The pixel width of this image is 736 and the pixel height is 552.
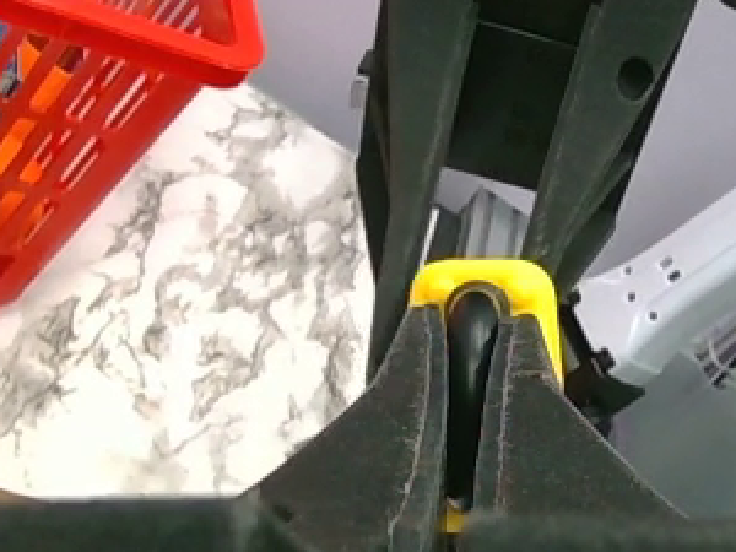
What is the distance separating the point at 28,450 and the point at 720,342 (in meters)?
0.664

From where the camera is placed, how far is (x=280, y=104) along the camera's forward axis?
0.886 meters

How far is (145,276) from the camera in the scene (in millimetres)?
635

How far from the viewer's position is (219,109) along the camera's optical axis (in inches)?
30.89

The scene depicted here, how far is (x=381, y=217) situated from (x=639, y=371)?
15.02 inches

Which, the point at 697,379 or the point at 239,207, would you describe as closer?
the point at 239,207

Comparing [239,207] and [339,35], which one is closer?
[239,207]

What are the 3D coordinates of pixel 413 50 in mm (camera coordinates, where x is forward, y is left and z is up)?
(207, -10, 49)

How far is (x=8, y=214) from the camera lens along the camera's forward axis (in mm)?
488

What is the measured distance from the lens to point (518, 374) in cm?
11.2

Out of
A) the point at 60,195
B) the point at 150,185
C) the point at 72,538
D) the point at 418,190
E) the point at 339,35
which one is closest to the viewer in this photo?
the point at 72,538

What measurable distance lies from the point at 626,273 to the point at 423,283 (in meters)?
0.446

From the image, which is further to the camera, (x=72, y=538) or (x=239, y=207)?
(x=239, y=207)

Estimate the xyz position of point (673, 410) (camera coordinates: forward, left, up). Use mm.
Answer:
(856, -278, -124)

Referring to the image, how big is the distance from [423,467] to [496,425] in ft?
0.040

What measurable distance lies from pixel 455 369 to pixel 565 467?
0.036 metres

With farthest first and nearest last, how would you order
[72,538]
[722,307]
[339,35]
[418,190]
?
[339,35], [722,307], [418,190], [72,538]

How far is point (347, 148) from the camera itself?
84.7 cm

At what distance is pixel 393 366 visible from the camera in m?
0.119

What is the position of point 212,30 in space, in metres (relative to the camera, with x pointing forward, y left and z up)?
(0.446, 0.070, 0.112)

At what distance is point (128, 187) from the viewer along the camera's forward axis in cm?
67.6

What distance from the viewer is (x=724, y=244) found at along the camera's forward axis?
53.7 centimetres

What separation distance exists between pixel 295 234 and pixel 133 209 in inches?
4.88
